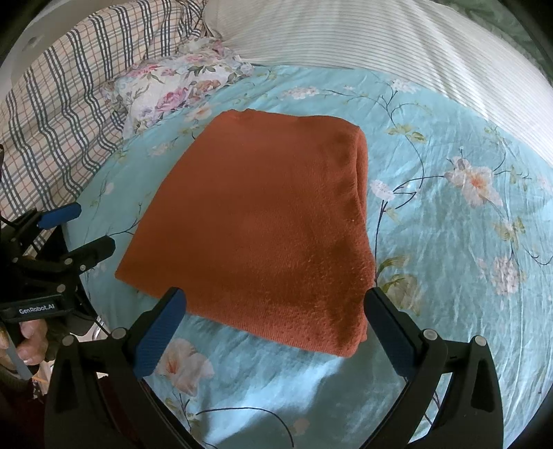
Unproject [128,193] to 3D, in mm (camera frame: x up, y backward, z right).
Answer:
(62, -314, -260)

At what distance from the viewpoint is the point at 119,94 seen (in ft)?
1.32

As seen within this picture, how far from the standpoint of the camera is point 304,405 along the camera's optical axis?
121mm

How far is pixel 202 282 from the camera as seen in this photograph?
0.16m

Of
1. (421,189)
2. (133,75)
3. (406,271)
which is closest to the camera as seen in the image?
(406,271)

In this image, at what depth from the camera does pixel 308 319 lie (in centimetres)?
13.5

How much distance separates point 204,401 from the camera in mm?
128

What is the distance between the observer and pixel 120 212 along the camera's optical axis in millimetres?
290

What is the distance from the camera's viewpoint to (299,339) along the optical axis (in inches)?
5.24

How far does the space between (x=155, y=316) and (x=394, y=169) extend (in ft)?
0.99

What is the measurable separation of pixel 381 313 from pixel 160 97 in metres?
0.66

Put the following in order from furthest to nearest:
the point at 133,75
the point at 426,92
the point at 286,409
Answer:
1. the point at 133,75
2. the point at 426,92
3. the point at 286,409

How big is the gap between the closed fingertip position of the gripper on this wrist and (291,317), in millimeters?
29

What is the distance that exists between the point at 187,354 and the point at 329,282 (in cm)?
13.7

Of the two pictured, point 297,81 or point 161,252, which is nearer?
point 161,252

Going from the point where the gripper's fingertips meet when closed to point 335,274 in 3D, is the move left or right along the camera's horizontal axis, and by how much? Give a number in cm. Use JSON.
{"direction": "right", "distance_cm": 4.3}

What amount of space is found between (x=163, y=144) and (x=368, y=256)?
434 mm

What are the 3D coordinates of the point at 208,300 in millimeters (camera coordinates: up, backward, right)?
(-56, -154, -50)

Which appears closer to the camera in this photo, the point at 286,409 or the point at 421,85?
the point at 286,409

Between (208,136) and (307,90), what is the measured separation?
0.26 m

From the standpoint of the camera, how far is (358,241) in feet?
0.51

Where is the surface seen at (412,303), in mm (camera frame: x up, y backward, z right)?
(-65, -148, 119)

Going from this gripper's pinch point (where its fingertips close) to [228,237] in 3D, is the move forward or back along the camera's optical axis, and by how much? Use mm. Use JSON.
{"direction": "forward", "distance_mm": 53}

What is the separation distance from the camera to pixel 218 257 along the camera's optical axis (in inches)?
6.79

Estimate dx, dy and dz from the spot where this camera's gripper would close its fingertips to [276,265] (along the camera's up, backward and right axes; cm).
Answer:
(0.8, -3.2, 0.1)

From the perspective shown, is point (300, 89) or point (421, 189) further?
point (300, 89)

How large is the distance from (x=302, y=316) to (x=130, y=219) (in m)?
0.29
